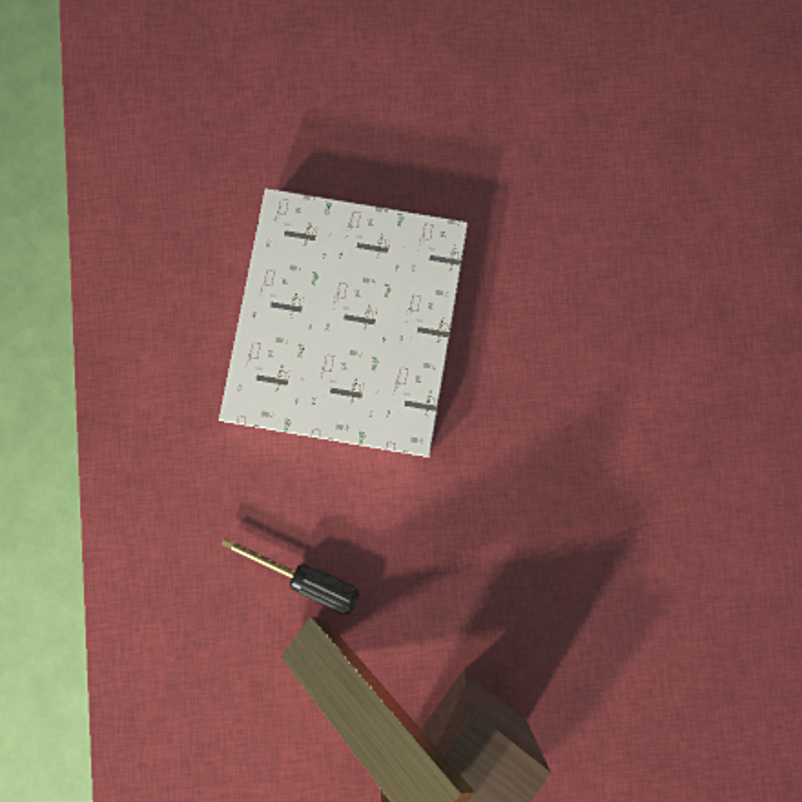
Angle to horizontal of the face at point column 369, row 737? 37°
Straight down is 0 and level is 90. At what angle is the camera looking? 3°
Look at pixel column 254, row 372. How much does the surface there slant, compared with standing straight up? 90°
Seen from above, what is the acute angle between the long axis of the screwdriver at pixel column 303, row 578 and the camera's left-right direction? 25°
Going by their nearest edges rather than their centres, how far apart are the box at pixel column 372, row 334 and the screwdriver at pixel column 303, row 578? 96 mm
